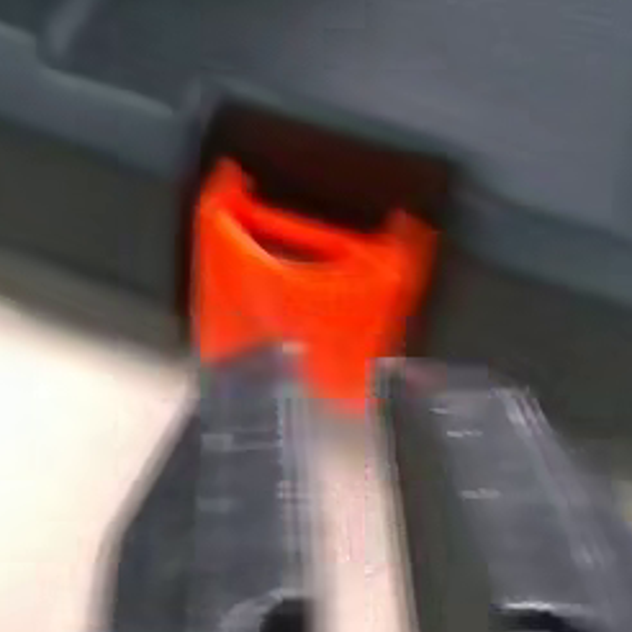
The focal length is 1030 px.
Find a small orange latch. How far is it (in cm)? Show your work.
Position in the image: (319, 286)
Edge pixels: (193, 249), (408, 320)
Apparent span = √((408 − 193)² + (320 − 249)²) = 226 px
Actual span ≈ 3.0 cm
Depth = focal length × actual span / apparent span = 1030 × 3.0 / 226 = 13.7 cm
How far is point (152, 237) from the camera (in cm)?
13.9
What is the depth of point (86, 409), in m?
0.175
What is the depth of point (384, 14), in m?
0.137
